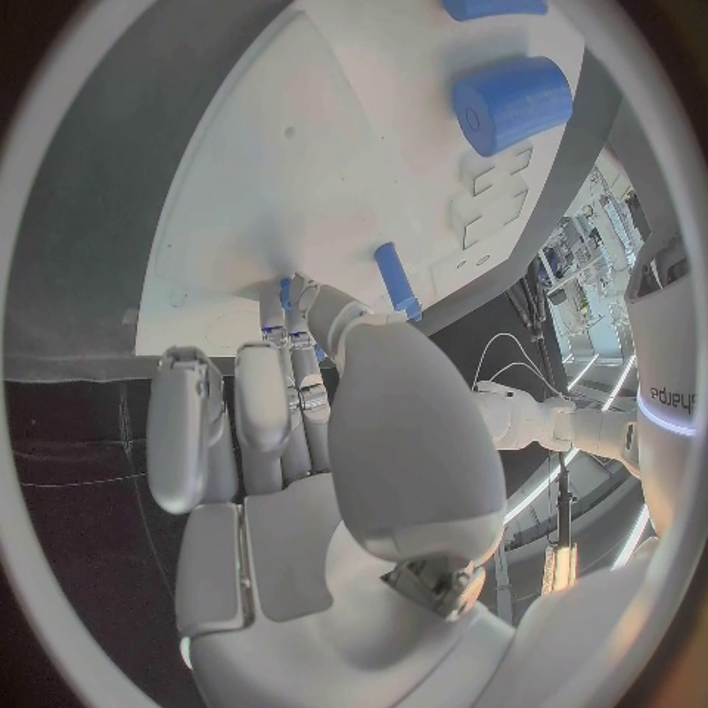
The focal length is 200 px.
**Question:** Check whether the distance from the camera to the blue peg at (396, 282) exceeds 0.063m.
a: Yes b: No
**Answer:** a: Yes

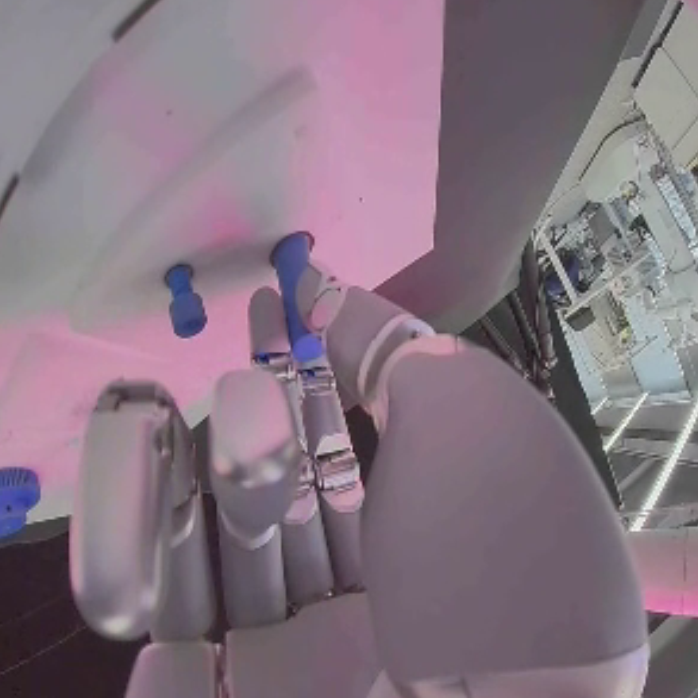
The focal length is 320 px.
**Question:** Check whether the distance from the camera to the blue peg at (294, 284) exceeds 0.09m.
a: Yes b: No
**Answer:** a: Yes

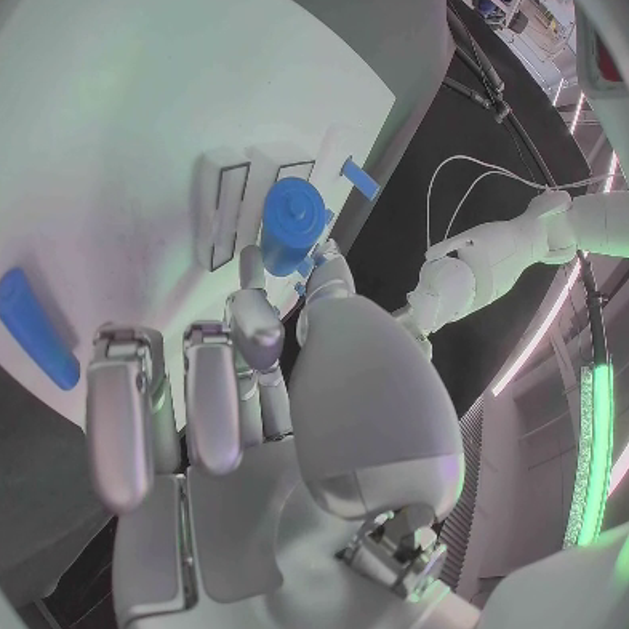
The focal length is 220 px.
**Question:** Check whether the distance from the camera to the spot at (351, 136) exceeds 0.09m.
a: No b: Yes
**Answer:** b: Yes

